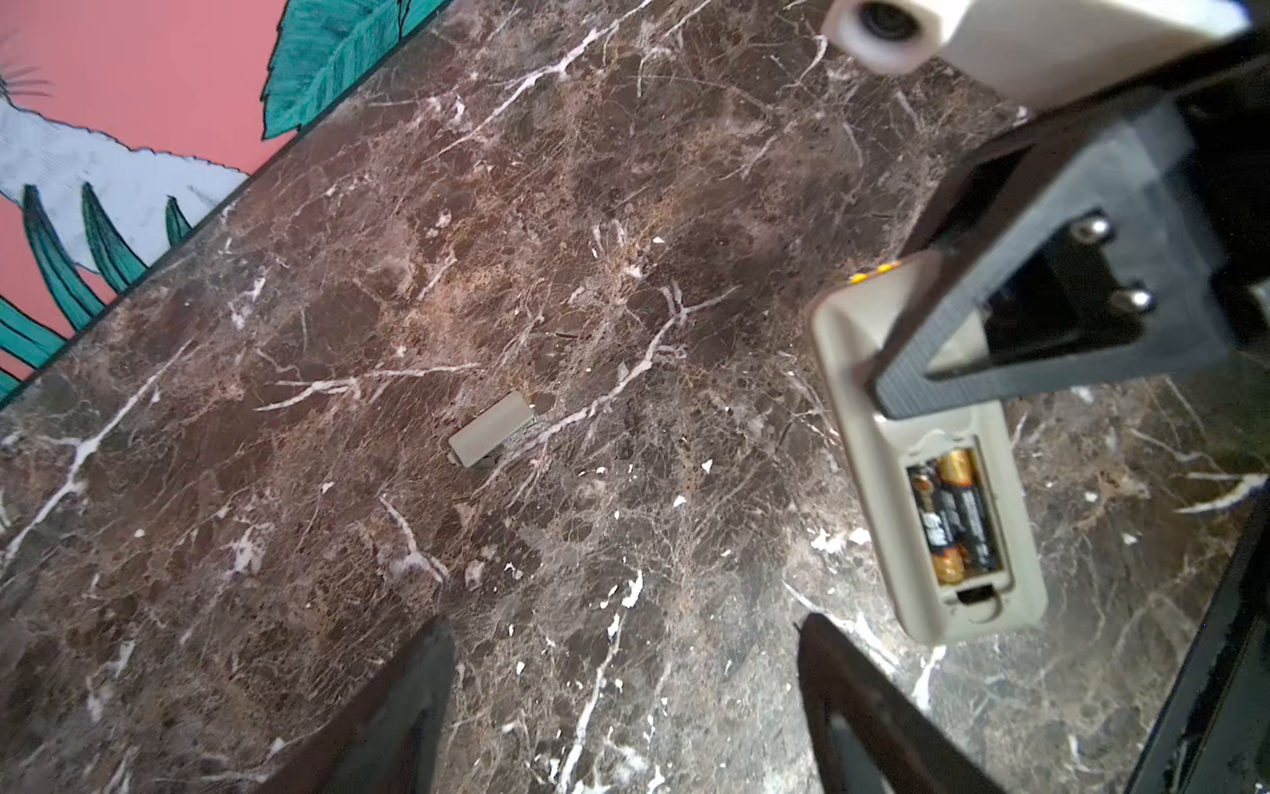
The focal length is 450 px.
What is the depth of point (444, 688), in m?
0.092
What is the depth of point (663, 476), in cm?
29.2
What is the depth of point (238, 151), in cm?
41.3
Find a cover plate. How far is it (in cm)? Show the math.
Location: (493, 429)
Endpoints: (454, 457), (528, 403)
Size in the image = √((528 - 454)² + (457 - 403)²) = 92 px
True size ≈ 5.9 cm
Distance from the camera = focal length · true size / size in the image = 450 · 5.9 / 92 = 28.9 cm
